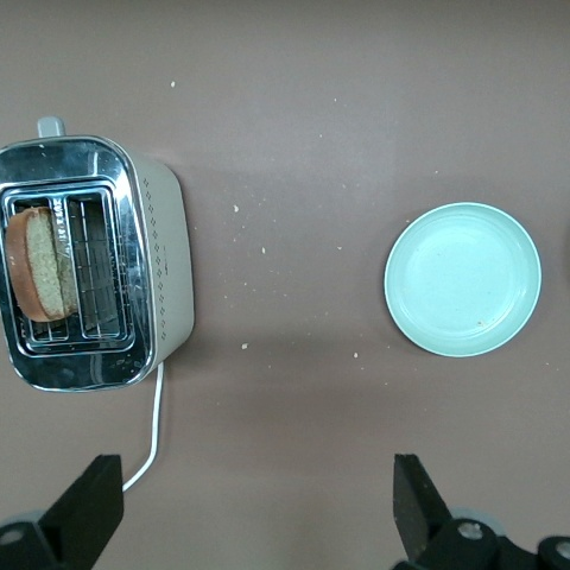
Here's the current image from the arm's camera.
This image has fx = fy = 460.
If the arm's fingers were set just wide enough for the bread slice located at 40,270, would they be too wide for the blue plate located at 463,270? no
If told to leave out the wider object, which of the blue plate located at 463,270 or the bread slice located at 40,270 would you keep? the bread slice
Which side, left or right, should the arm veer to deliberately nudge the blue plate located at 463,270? right
